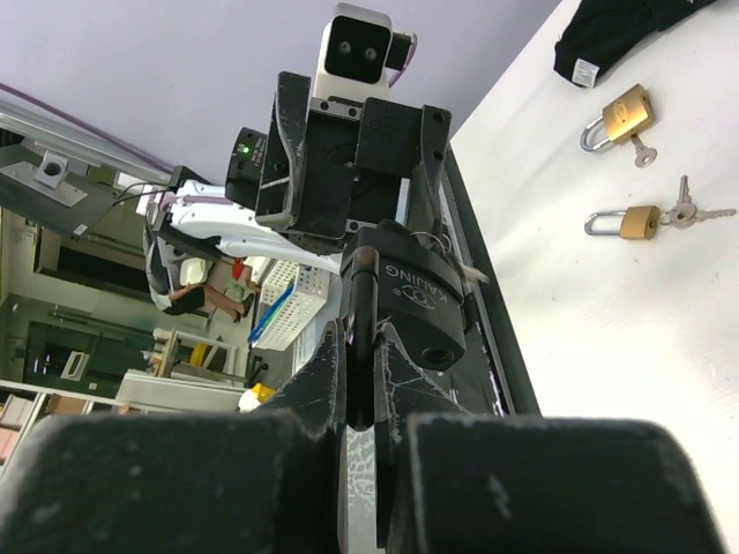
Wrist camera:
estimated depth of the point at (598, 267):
17.0 inches
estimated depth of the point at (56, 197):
30.5 inches
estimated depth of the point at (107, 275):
184.1 inches
